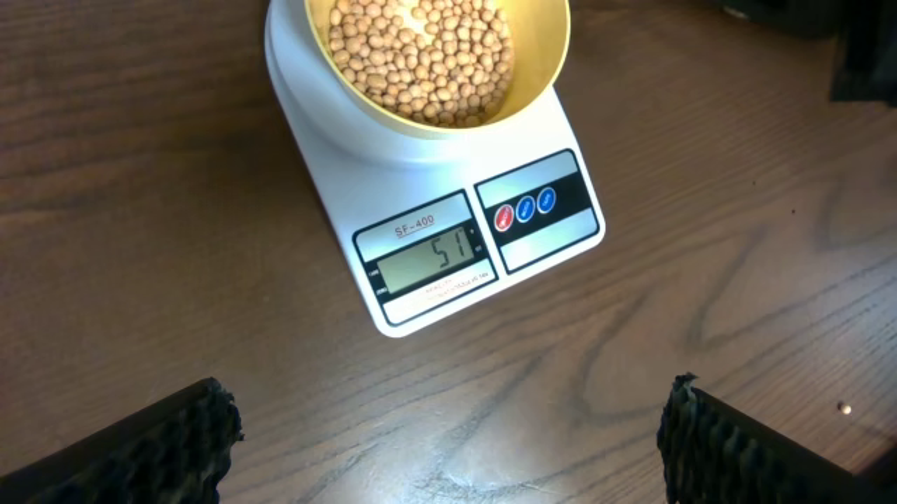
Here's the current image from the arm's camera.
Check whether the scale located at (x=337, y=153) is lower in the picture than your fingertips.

No.

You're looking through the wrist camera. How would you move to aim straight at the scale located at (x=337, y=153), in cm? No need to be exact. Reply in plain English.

Needs 6 cm left and 1 cm up to point at the scale located at (x=337, y=153).

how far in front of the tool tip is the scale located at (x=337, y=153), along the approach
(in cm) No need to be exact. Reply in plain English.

The scale located at (x=337, y=153): 17 cm.

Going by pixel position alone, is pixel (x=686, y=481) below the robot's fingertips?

Yes.

